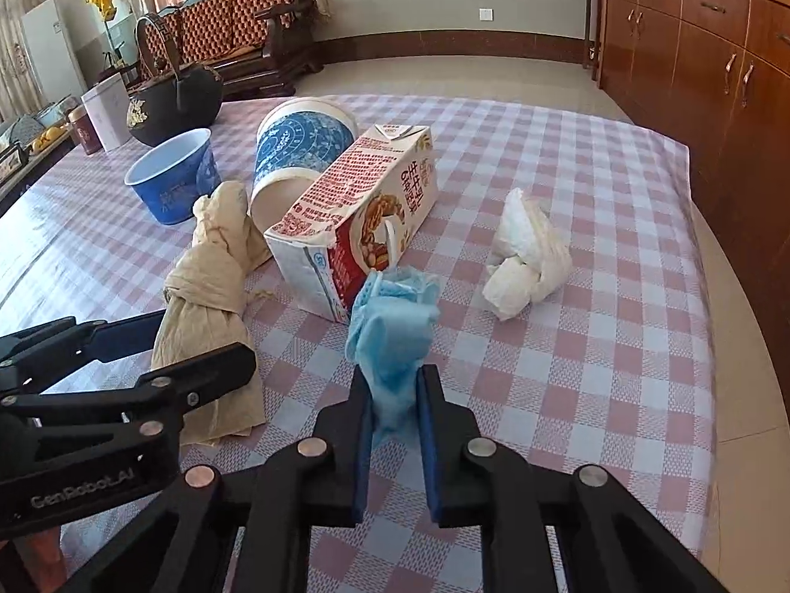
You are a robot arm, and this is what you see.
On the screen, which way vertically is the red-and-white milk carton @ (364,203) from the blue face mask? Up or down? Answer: Up.
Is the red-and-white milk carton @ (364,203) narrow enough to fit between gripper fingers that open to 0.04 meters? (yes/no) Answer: No.
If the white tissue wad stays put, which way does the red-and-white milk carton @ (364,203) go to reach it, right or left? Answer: Right.
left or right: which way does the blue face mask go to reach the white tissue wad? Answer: Right.
